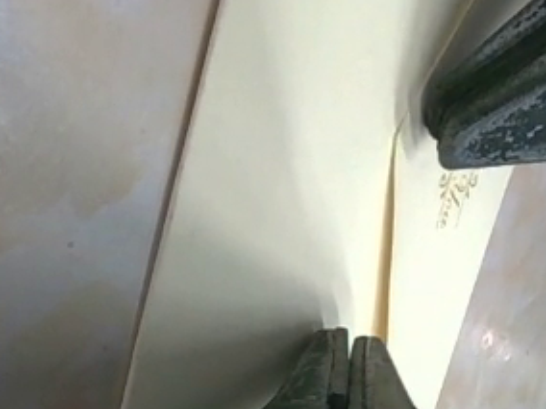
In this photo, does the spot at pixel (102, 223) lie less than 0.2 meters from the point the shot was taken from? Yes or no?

Yes

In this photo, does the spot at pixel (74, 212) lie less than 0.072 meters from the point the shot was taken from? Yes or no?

No

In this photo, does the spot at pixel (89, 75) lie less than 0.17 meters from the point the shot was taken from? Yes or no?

Yes

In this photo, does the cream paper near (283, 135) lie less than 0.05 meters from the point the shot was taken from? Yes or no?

No

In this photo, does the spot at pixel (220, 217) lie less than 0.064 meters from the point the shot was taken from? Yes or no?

No

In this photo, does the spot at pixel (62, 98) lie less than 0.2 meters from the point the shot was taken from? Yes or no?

Yes

